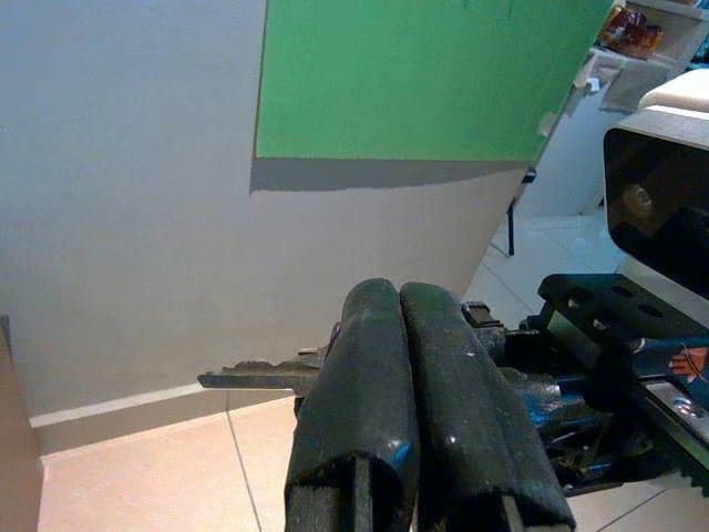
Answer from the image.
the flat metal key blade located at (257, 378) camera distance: 11.1 cm
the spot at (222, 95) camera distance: 58.4 cm
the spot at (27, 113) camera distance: 50.4 cm
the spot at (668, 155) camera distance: 11.4 cm
